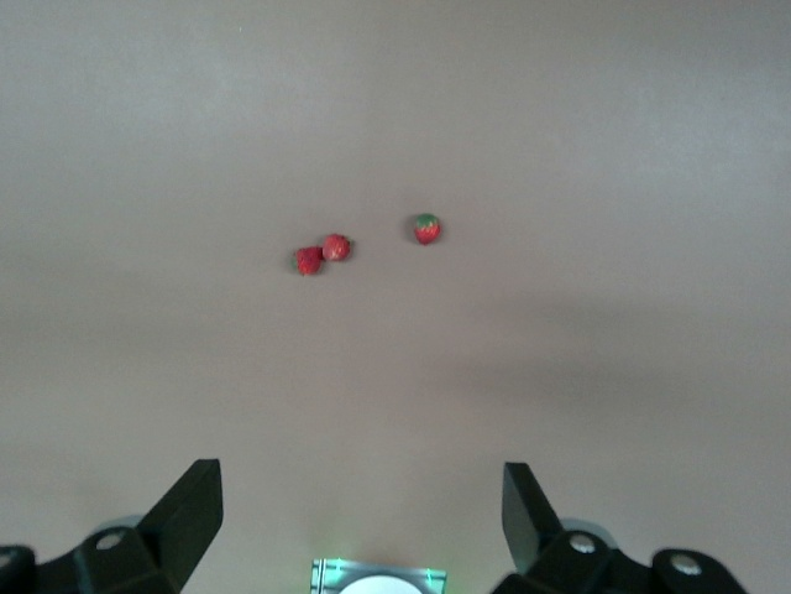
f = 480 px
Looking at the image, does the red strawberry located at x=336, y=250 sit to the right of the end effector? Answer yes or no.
No.
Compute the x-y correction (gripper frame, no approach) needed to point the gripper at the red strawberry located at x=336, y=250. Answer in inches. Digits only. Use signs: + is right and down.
(-2.2, -2.8)
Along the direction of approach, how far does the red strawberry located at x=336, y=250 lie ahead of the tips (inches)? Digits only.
15.3
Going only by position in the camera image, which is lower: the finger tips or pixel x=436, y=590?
Pixel x=436, y=590.
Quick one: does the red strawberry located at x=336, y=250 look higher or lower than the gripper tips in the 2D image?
Higher.
